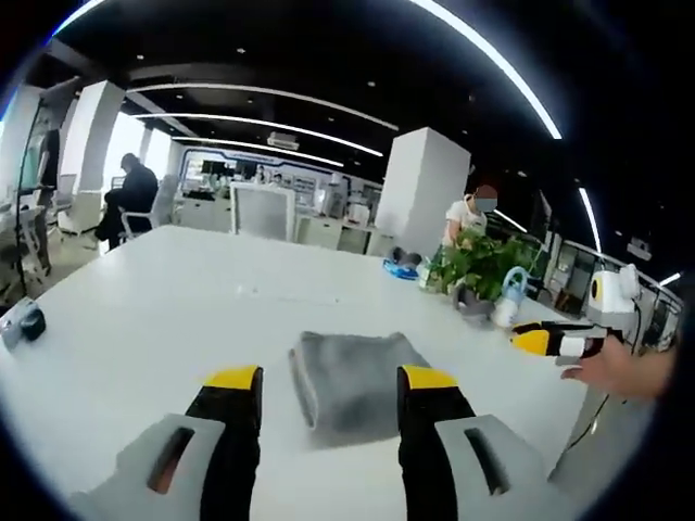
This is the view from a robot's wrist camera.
Question: Depth check: is the spot at pixel (207, 181) in front of the spot at pixel (377, 246) from the camera's point of view? Answer yes or no.
Answer: no

Question: How much more distant from the viewpoint is the spot at pixel (433, 147) than the spot at pixel (260, 338)? Answer in m.
Answer: 2.8 meters

Question: How far does the spot at pixel (217, 118) sit from the spot at pixel (498, 175)? Answer in m.
Answer: 6.5 meters

Question: i need the depth for the spot at pixel (337, 218)
Answer in m.
Answer: 3.3 meters

